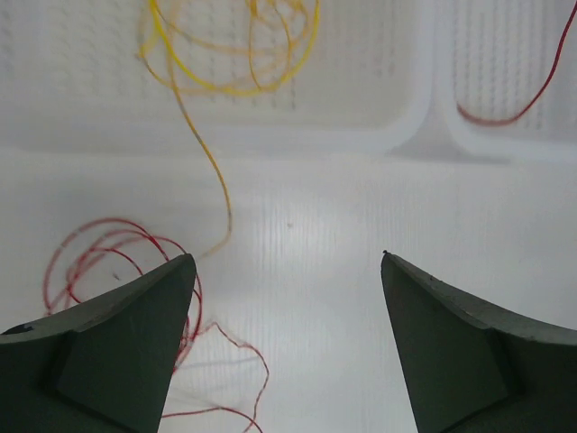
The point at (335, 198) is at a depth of 0.308 m.
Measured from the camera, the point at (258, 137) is 0.288 m away.
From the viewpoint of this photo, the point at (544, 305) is 0.371 m away.
